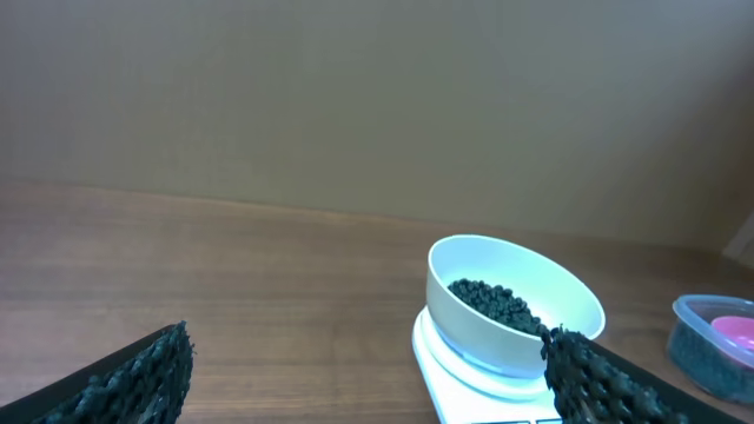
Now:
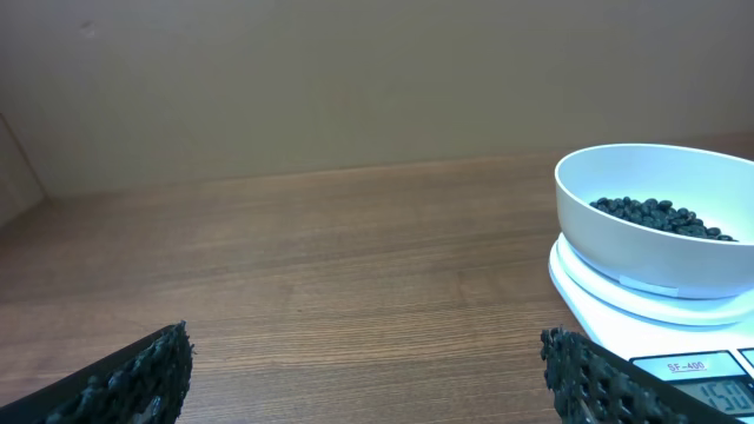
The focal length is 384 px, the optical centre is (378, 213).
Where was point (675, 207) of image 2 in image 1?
[514, 296]
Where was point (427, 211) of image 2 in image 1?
[315, 262]
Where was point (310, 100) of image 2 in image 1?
[220, 130]
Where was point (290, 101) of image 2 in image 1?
[198, 126]
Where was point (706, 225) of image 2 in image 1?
[532, 314]
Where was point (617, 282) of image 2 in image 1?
[462, 356]
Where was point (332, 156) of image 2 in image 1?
[232, 187]
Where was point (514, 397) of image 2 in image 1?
out of view
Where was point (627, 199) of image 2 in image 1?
[481, 283]
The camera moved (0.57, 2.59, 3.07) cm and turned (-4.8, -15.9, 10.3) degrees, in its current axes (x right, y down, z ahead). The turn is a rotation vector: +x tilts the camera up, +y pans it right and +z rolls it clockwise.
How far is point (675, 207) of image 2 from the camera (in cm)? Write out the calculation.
In image 1: (514, 296)
Lens distortion: small
Corrected for the turn = (514, 296) rotated by (4.8, 15.9, -10.3) degrees = (660, 234)
Parallax in y = 234 − 207 = 27 px
Pixels from centre = 234 − 213 = 21 px
Depth = (focal length × move down − pixels from centre × move ahead) / parallax = (384 × 2.59 − 21 × 3.07) / 27 = (994.56 − 64.47) / 27 = 930.09 / 27 = 34.4 cm
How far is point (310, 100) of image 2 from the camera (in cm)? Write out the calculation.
In image 1: (220, 130)
Lens distortion: small
Corrected for the turn = (220, 130) rotated by (4.8, 15.9, -10.3) degrees = (318, 122)
Parallax in y = 122 − 100 = 22 px
Pixels from centre = 122 − 213 = -91 px
Depth = (focal length × move down − pixels from centre × move ahead) / parallax = (384 × 2.59 − (-91) × 3.07) / 22 = (994.56 − (-279.37)) / 22 = 1273.93 / 22 = 57.9 cm
